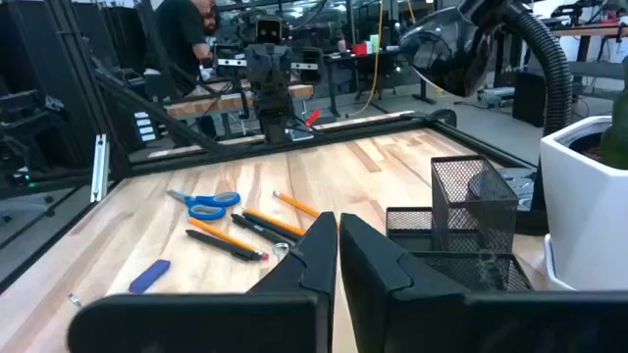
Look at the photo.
A hand reaching in from which edge of the photo is more likely to knock the cactus at (x=613, y=145), left or right?
right
As a shutter curtain closes across the frame starting from the right, which is hidden last, the dark pen at (x=240, y=221) or the cactus at (x=613, y=145)?
the dark pen
A caption banner slides in from one edge of the photo. From which edge, top or bottom, must it come to cover the cactus at (x=613, y=145) before the dark pen at (x=240, y=221)?
top
A scan reads the image's pixels row by row starting from the top. Which does it reach first, the cactus at (x=613, y=145) or the dark pen at (x=240, y=221)?
the cactus
